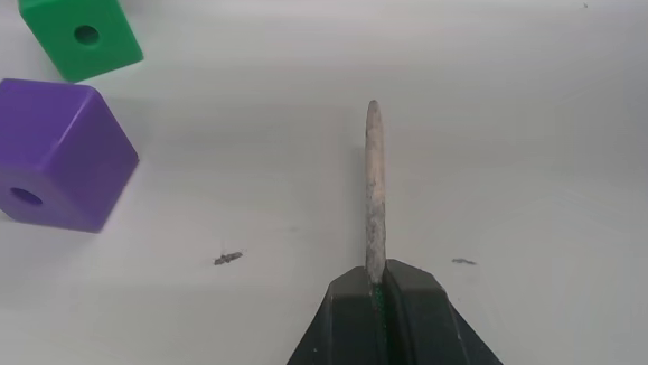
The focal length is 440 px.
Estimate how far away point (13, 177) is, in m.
0.105
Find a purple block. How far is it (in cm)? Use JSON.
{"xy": [57, 156], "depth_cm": 10.4}
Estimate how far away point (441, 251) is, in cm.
11.4
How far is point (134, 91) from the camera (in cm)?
15.5
